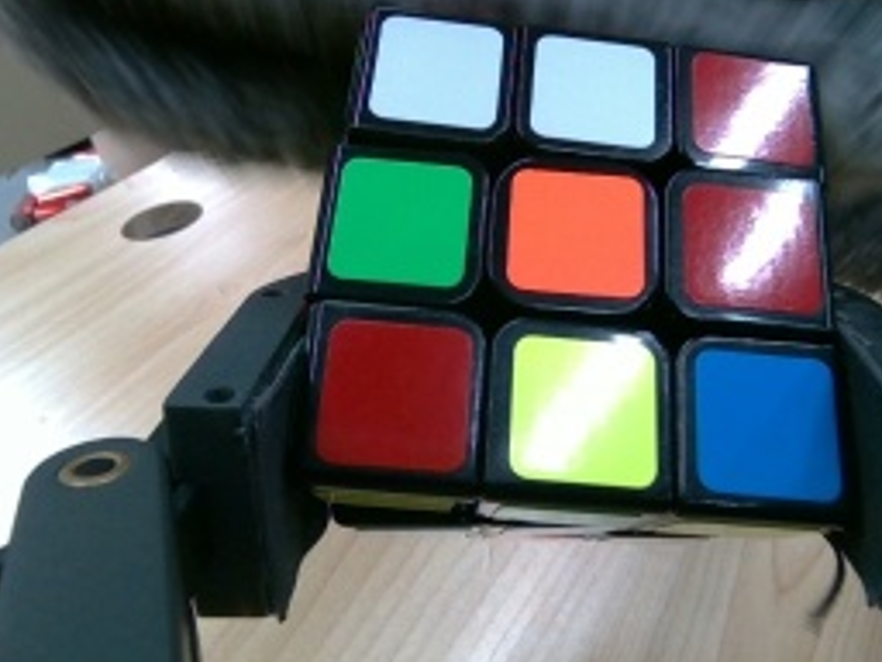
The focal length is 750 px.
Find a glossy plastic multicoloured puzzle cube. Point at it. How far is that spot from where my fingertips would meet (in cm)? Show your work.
Where the fingertips would meet: pixel (538, 363), depth ≈ 11.4 cm
Glossy plastic multicoloured puzzle cube: pixel (573, 339), depth ≈ 8.9 cm
Forward = object depth − fingertip depth = 8.9 − 11.4 = -2.5 cm
Right of the fingertips ≈ 0.2 cm
Down from the fingertips ≈ -0.4 cm
Distance = √(forward² + right² + down²) = √((-2.5)² + 0.2² + (-0.4)²) = 2.5 cm
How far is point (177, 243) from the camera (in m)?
0.429
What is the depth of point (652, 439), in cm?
8.5
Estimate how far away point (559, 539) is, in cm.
23.1
